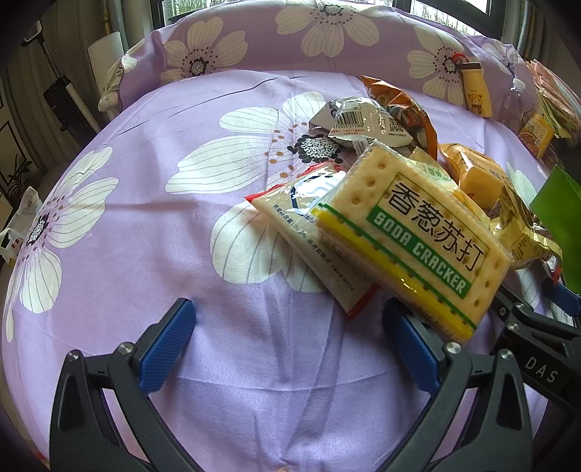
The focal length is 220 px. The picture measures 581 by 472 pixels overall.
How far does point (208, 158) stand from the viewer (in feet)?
0.55

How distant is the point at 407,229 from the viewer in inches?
3.34

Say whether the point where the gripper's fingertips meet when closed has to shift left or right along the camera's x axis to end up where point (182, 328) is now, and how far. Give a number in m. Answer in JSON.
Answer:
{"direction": "left", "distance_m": 0.049}

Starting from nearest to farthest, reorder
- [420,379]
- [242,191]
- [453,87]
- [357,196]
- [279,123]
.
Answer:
[420,379]
[357,196]
[242,191]
[279,123]
[453,87]

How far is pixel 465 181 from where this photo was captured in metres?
0.13

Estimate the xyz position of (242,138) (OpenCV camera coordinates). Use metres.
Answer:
(-0.044, -0.090, 0.185)

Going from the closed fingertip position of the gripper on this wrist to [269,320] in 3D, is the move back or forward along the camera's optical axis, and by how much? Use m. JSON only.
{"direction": "back", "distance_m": 0.032}

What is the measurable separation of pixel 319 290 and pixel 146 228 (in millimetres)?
118

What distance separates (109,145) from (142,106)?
119 millimetres

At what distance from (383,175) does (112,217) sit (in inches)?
7.33

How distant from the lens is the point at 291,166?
16.2 centimetres

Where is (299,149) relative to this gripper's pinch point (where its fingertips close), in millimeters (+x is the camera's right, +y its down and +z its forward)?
(7, -109, 46)

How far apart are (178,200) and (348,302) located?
126mm

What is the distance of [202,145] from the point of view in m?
0.18

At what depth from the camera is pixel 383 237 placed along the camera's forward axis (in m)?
0.09

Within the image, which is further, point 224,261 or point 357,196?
point 224,261

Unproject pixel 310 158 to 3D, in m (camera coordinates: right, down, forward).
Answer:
(0.015, -0.064, 0.171)

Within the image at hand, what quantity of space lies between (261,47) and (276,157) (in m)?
0.38

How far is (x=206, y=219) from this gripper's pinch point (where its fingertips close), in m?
0.07

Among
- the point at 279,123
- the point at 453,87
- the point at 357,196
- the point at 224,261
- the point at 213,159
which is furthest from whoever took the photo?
the point at 453,87

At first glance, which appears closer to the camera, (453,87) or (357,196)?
(357,196)

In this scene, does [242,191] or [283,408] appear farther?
[242,191]

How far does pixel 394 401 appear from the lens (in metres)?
0.07

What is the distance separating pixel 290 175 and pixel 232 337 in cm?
11.2

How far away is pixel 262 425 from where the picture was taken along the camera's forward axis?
0.224ft

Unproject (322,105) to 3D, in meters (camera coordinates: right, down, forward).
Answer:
(0.037, -0.159, 0.232)

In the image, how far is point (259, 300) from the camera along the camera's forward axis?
104mm
